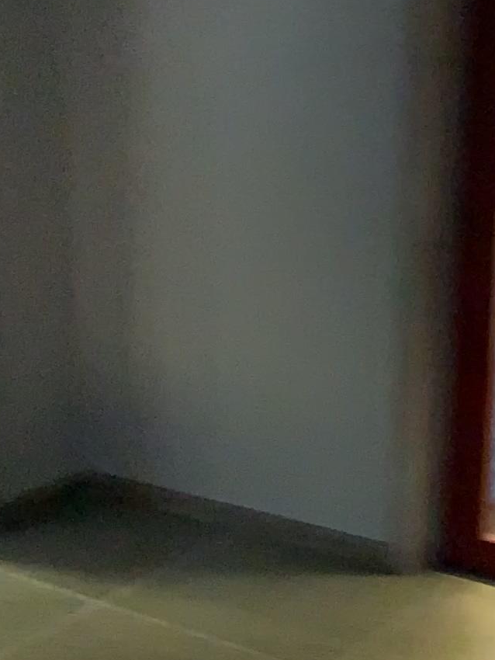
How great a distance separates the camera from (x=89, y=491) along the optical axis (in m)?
4.02

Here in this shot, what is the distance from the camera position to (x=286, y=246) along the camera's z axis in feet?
11.5

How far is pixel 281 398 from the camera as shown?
361 cm

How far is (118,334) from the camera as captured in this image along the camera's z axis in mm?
3945

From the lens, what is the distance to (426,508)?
11.1 feet

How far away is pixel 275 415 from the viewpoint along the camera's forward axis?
143 inches

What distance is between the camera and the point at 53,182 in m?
3.89
